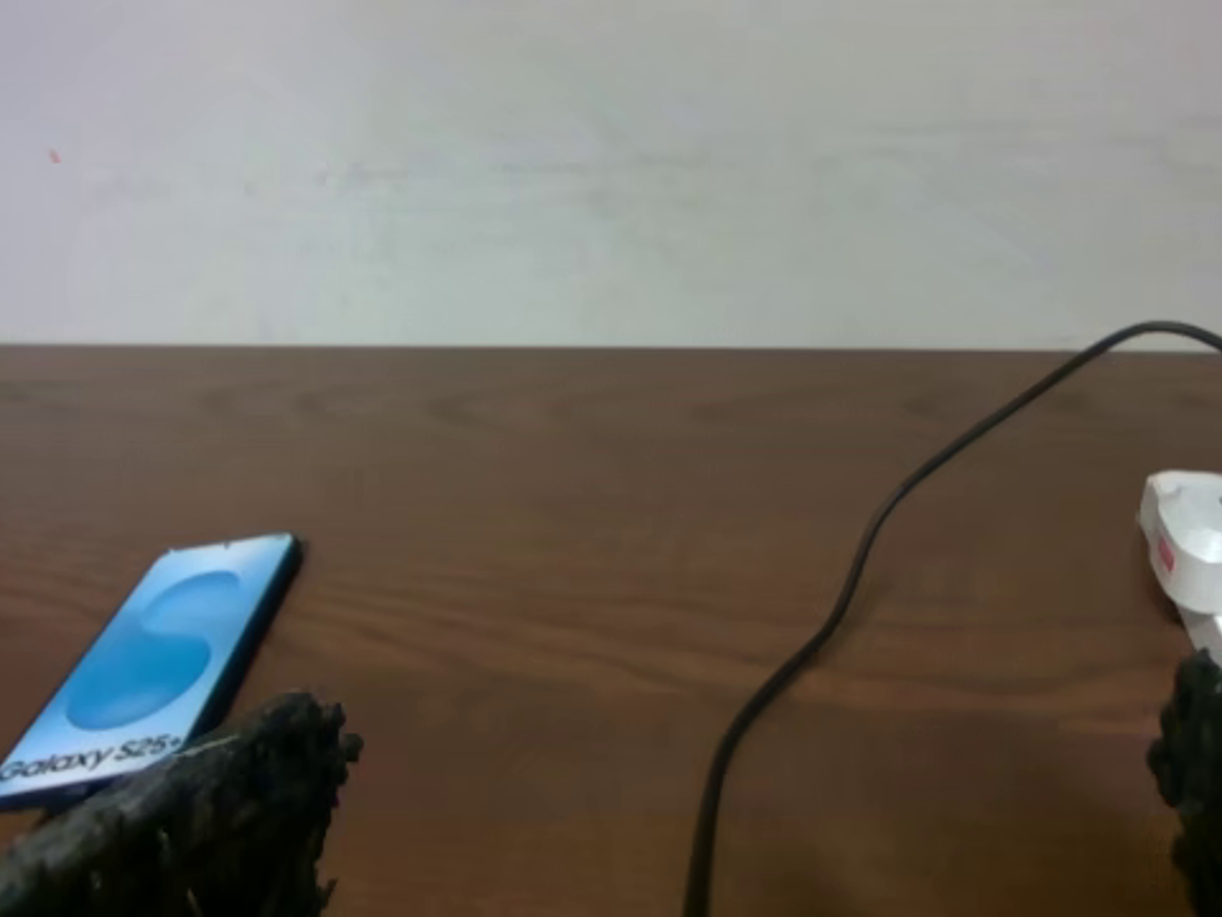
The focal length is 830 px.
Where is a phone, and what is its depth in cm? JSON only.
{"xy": [154, 683], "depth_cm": 34.3}
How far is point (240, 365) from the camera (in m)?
0.679
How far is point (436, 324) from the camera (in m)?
0.670
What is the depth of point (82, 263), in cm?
70.0
